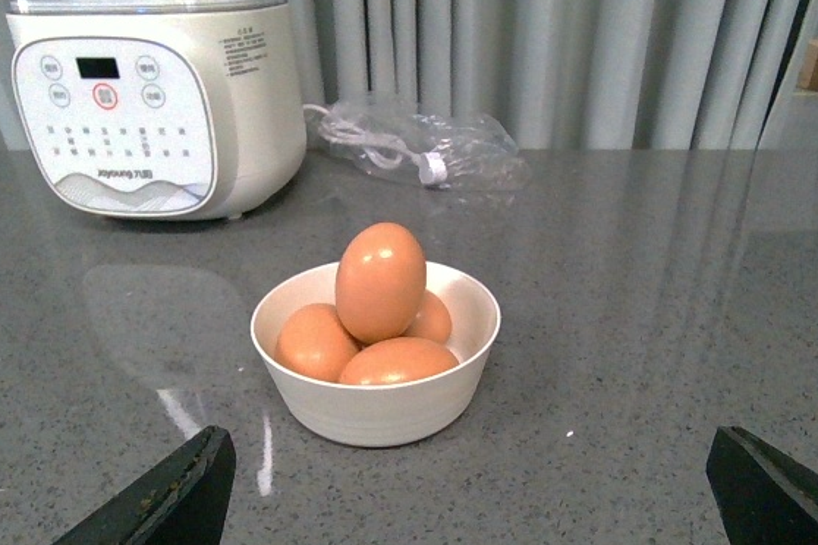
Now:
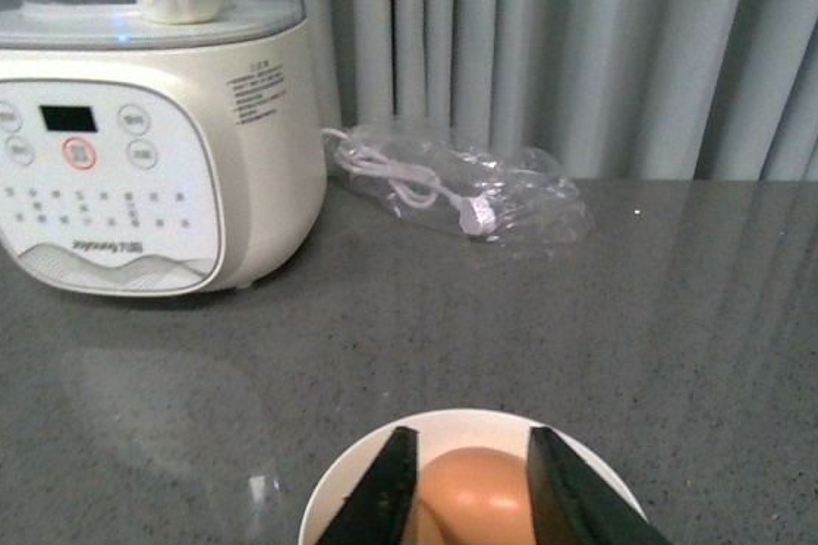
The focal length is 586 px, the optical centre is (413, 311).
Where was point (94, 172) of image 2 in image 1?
[116, 111]
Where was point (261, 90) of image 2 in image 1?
[247, 50]
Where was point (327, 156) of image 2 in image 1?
[309, 125]
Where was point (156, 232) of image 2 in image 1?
[163, 160]
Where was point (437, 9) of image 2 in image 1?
[402, 2]
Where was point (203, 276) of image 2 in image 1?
[199, 198]
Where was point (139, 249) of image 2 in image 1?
[150, 176]
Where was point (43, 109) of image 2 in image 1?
[78, 60]
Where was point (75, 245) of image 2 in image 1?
[99, 173]
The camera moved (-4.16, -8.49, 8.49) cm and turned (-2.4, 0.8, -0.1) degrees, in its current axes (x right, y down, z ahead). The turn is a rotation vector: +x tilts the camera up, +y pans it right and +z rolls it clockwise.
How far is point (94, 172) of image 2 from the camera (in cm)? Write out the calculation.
In image 1: (116, 111)
Lens distortion: small
Corrected for the turn = (116, 111) rotated by (2.4, -0.8, 0.1) degrees = (101, 81)
Disparity in y = 81 - 172 = -91 px
Pixels from centre = 81 - 311 = -230 px
Depth = (focal length × move down - pixels from centre × move ahead) / disparity = (586 × (-8.49) - (-230) × 8.49) / (-91) = (-4975.14 - (-1952.7)) / (-91) = -3022.44 / (-91) = 33.2 cm
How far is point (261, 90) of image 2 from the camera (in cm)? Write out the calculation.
In image 1: (247, 50)
Lens distortion: small
Corrected for the turn = (247, 50) rotated by (2.4, -0.8, 0.1) degrees = (235, 19)
Disparity in y = 19 - 90 = -71 px
Pixels from centre = 19 - 311 = -292 px
Depth = (focal length × move down - pixels from centre × move ahead) / disparity = (586 × (-8.49) - (-292) × 8.49) / (-71) = (-4975.14 - (-2479.08)) / (-71) = -2496.06 / (-71) = 35.2 cm
